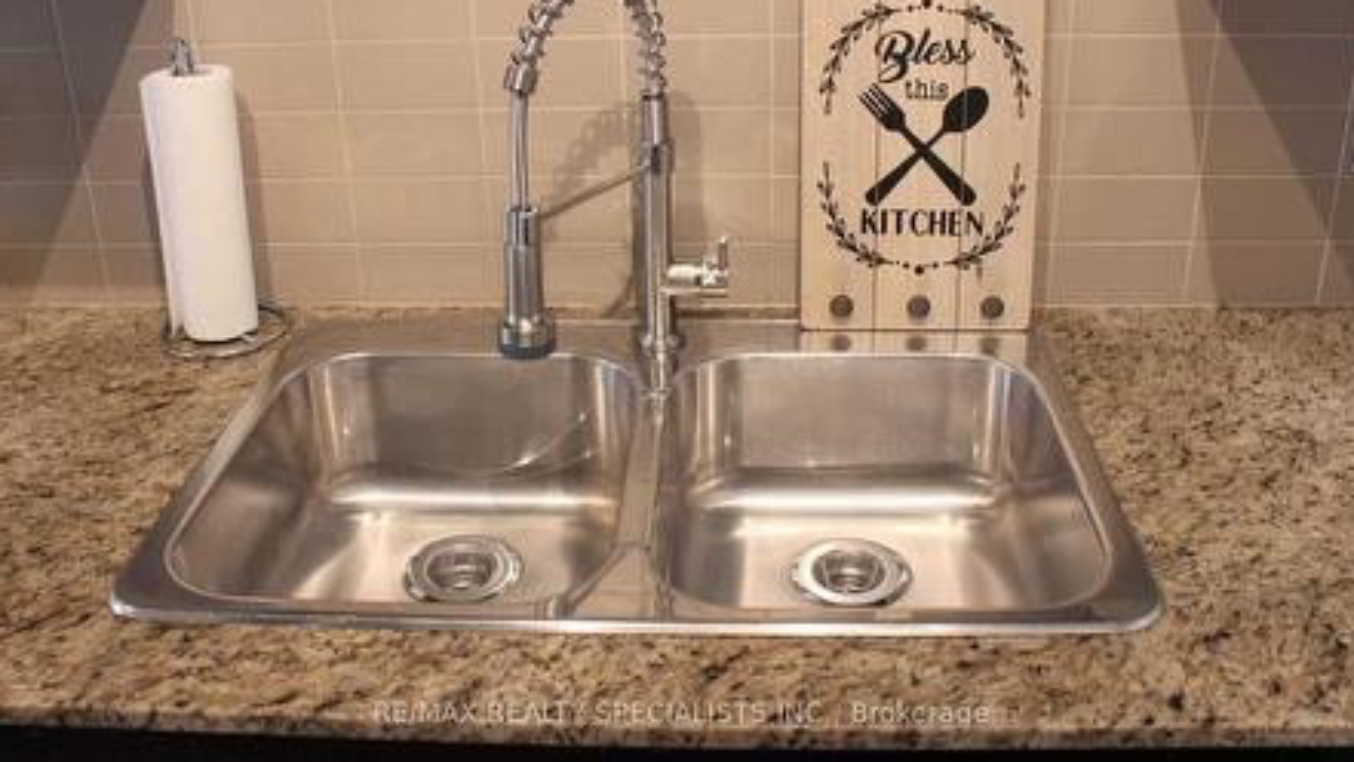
Q: If you stretched a string from the paper towel holder located at [265, 305] straight to the paper towel roll located at [201, 201], how long would it be in m?
A: About 0.18 m
Q: Camera-to-left sink basin located at [397, 496] range in m?
A: About 1.94 m
Q: Looking at this photo, what's the depth of the paper towel roll located at [201, 201] in m?
A: About 1.87 m
Q: From the camera, how far is the paper towel holder located at [265, 305] in m?
A: About 2.02 m
Q: What's the distance to the right sink basin located at [891, 496] from the camera position in m?
A: About 1.91 m
Q: Need depth of the spot at pixel [1036, 434] from the camera. In m, please.
A: About 1.85 m
Q: Please compute the straight-line distance between the spot at pixel [575, 271] and the right sink basin located at [891, 496]. In m, please.
A: About 0.36 m
